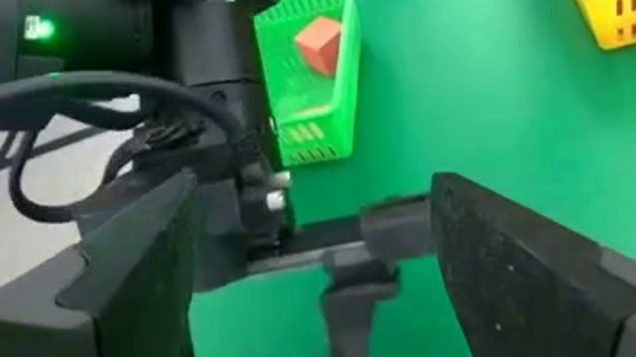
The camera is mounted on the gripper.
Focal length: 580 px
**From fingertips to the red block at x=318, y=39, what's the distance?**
It's 313 mm.

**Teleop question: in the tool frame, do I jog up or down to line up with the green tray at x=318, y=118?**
You'd move down.

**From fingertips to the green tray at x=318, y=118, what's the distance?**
It's 228 mm.

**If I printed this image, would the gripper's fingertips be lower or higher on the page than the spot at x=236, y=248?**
In the image, the gripper's fingertips appear higher than the spot at x=236, y=248.

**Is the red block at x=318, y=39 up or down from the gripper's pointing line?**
It's down.

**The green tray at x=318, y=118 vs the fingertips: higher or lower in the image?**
The green tray at x=318, y=118 is higher in the image.

